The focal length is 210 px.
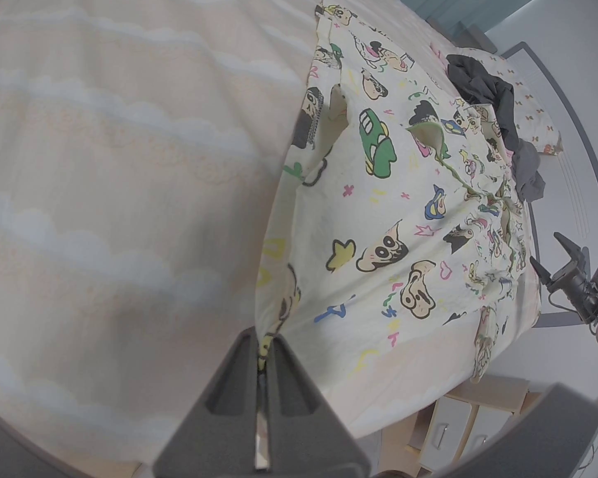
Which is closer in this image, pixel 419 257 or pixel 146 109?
pixel 146 109

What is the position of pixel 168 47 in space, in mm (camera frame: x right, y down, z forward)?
(-82, -129, 92)

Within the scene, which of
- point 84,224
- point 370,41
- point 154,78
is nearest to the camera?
point 84,224

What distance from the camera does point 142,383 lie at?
2.74 inches

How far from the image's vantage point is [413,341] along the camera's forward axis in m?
0.155

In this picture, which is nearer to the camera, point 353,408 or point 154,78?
point 154,78

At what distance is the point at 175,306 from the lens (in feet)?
0.267

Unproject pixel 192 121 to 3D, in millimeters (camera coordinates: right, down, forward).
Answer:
(-56, -63, 95)

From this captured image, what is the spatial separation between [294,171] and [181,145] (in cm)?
6.3

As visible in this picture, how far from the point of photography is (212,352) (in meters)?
0.087

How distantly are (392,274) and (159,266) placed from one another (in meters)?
0.137

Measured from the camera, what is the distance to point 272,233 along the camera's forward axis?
4.17 inches

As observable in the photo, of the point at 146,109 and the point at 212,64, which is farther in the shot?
the point at 212,64

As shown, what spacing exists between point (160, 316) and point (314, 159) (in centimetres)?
12.0

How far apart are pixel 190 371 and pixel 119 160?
0.106 meters

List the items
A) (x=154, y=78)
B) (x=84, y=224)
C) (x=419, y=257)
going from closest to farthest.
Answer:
(x=84, y=224) < (x=154, y=78) < (x=419, y=257)

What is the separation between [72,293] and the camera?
5.9 centimetres

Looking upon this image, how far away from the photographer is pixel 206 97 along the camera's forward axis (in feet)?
0.330

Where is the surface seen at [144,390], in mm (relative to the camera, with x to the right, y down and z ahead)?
(-66, 71, 70)

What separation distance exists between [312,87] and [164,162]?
0.122 metres

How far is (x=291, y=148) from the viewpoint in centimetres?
12.1

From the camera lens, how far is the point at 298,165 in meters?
0.121

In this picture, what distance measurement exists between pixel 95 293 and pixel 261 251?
80 mm
